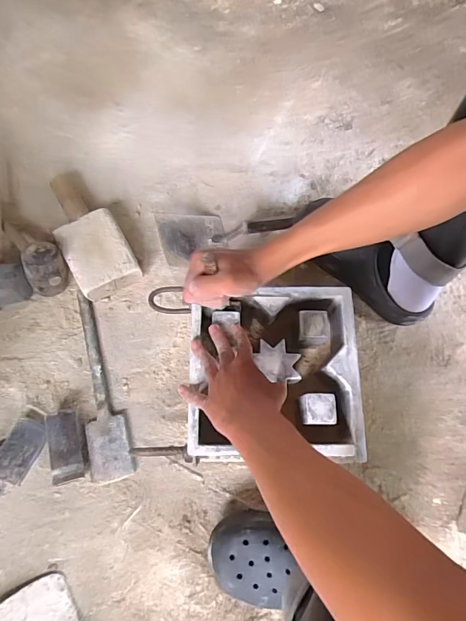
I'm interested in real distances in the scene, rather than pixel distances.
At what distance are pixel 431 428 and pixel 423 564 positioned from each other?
49.4 centimetres

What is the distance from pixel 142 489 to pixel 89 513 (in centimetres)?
8.7

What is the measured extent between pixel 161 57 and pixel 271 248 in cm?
64.7

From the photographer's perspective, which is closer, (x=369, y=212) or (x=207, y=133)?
(x=369, y=212)

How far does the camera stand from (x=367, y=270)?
0.606m

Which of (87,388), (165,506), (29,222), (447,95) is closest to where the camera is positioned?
(165,506)

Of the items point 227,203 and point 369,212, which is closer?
point 369,212

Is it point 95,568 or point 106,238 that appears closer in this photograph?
point 95,568

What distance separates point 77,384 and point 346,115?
736 millimetres

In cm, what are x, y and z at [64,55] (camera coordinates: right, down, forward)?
(-36.8, -55.6, 83.3)

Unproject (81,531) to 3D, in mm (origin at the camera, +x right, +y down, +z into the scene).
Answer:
(-229, 333, 576)

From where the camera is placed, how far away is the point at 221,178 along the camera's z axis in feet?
2.432

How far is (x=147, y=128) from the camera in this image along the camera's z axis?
772 millimetres

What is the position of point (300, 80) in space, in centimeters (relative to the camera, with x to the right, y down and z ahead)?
(14.4, -49.4, 82.1)

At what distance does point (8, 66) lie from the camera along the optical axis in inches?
32.79

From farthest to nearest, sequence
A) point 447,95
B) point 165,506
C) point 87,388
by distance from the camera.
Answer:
point 447,95, point 87,388, point 165,506

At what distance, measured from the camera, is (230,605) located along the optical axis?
0.548m

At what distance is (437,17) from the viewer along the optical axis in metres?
0.915

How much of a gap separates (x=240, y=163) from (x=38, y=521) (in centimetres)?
70.7

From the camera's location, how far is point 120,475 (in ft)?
1.931

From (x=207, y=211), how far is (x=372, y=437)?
490mm

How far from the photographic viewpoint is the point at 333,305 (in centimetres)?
58.9

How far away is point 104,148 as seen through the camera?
0.762 metres
